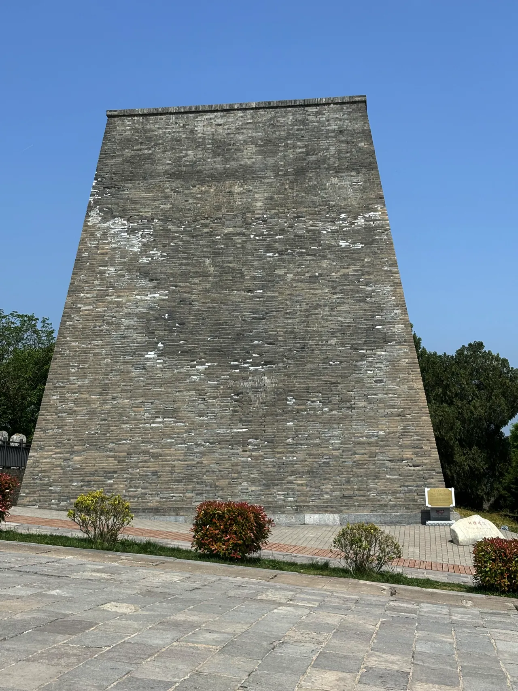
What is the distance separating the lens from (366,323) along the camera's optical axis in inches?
639

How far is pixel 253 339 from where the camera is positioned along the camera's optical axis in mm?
16391

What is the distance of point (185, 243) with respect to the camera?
17469 millimetres

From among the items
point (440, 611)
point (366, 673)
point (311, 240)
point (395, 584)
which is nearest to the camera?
point (366, 673)

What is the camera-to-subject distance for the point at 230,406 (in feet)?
51.9

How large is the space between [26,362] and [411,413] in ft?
77.7

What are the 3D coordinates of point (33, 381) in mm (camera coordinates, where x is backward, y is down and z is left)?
(-33531, 1902, 11759)

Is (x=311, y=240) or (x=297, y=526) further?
(x=311, y=240)

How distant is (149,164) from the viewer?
18.5 m

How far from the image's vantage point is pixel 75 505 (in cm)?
970

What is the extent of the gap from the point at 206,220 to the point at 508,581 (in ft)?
40.9

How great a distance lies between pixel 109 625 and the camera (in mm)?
4867

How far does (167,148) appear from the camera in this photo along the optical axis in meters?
18.7

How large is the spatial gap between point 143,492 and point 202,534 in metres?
6.34

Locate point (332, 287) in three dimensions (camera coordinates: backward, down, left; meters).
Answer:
(-16.64, -1.51, -1.90)

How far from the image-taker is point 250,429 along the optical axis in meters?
15.6

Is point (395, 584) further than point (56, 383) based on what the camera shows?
No

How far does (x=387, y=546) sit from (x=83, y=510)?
14.7ft

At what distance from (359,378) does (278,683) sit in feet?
39.8

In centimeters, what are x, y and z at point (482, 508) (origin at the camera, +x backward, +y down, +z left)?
(-2466, 625, -857)

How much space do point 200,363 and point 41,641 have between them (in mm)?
12014

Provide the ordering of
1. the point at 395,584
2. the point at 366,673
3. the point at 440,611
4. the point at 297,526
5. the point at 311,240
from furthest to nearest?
1. the point at 311,240
2. the point at 297,526
3. the point at 395,584
4. the point at 440,611
5. the point at 366,673

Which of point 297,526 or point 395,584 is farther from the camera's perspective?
point 297,526
